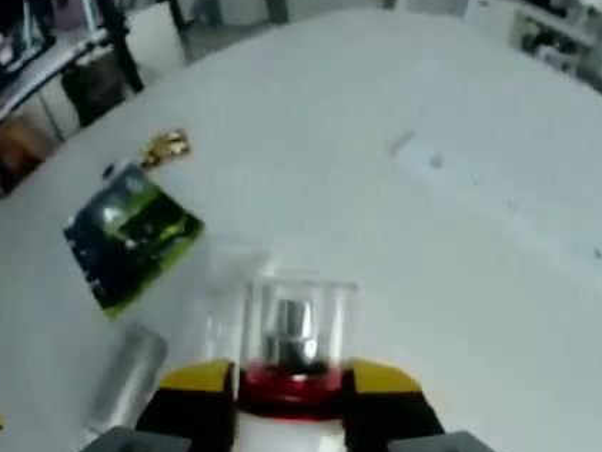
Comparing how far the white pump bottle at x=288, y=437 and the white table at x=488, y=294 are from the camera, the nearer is the white pump bottle.
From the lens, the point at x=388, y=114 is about 13.2 inches away.
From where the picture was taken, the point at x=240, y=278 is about 8.7 inches away.
